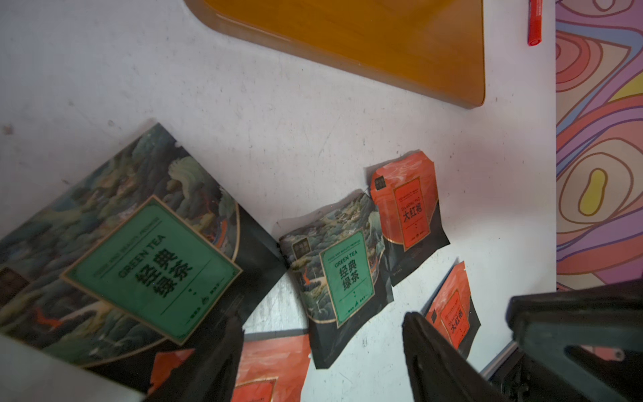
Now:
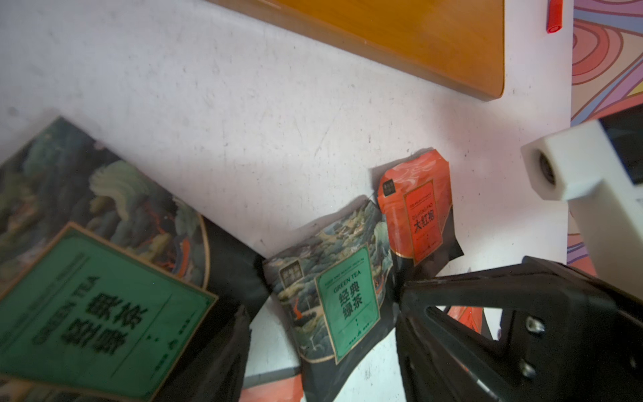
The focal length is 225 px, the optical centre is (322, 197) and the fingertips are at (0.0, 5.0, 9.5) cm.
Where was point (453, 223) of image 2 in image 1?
[440, 216]
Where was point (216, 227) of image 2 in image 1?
[245, 212]
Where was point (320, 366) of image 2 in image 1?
[324, 327]
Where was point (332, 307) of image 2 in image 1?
[333, 279]
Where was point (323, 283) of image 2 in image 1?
[326, 258]
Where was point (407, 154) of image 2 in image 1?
[397, 155]
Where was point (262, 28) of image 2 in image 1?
[277, 56]
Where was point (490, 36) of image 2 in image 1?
[470, 53]
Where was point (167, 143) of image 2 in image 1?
[209, 145]
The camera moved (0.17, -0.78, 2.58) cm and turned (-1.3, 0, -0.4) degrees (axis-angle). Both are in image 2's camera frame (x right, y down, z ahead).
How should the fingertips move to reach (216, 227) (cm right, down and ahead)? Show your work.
Same point in image 1: (245, 212)
Lens distortion: small
Without the rotation = (245, 212) rotated by (1.3, 0, 0.4) degrees = (245, 206)
Parallax in x = 245 - 216 = 29 px
Pixels from centre = 245 - 322 = -77 px
Depth = (focal length * move right - pixels from centre * move ahead) / parallax = (225 * 0.17 - (-77) * 2.58) / 29 = (38.25 - (-198.66)) / 29 = 236.91 / 29 = 8.2 cm
Right of the camera = (x - centre x) * depth / focal length = (216 - 322) * 8.2 / 225 = -3.9 cm
Down from the camera = (y - centre y) * depth / focal length = (227 - 197) * 8.2 / 225 = 1.1 cm
From the fingertips = (right, down, depth) - fingertips = (-3.9, 1.1, 8.2) - (0.0, 5.0, 9.5) = (-3.9, -3.9, -1.3) cm
Between the fingers? no
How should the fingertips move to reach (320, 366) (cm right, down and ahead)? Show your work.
Same point in image 1: (324, 327)
Lens distortion: small
Without the rotation = (324, 327) rotated by (1.3, 0, 0.4) degrees = (323, 320)
Parallax in y = 320 - 366 = -46 px
Pixels from centre = 320 - 197 = 123 px
Depth = (focal length * move down - pixels from centre * move ahead) / parallax = (225 * (-0.78) - 123 * 2.58) / (-46) = (-175.5 - 317.34) / (-46) = -492.84 / (-46) = 10.7 cm
Right of the camera: about -0.1 cm
Down from the camera: about 7.5 cm
From the fingertips = (right, down, depth) - fingertips = (-0.1, 7.5, 10.7) - (0.0, 5.0, 9.5) = (-0.1, 2.5, 1.2) cm
Between the fingers? no
